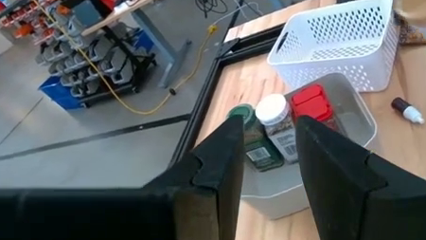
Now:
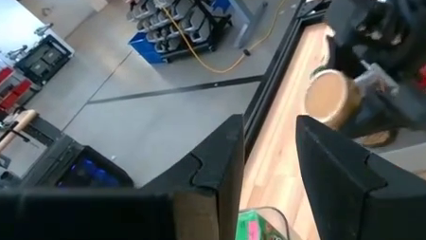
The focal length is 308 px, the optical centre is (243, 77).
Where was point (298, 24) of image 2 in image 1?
[217, 64]
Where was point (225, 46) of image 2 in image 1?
[150, 87]
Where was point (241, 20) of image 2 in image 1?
[166, 59]
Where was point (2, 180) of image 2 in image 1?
out of view
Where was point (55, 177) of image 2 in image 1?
out of view
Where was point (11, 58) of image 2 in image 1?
out of view
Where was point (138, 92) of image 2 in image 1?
[51, 142]
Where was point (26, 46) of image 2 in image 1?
out of view
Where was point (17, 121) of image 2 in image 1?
out of view
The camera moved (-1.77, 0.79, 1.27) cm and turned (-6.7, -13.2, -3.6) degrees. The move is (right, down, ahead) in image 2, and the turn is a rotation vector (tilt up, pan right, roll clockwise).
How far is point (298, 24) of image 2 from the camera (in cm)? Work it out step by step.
In image 1: (217, 64)
Lens distortion: small
With the camera's turn undone = (217, 64) rotated by (6.7, 13.2, 3.6) degrees = (291, 28)
Parallax in x = 291 - 298 = -7 px, too small to triangulate
Depth by eye: about 74.7 cm
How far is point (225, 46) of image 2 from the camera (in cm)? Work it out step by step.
In image 1: (150, 87)
Lens distortion: small
With the camera's turn undone = (150, 87) rotated by (6.7, 13.2, 3.6) degrees = (224, 48)
Parallax in y = 48 - 46 = 2 px, too small to triangulate
Depth by eye: about 311.9 cm
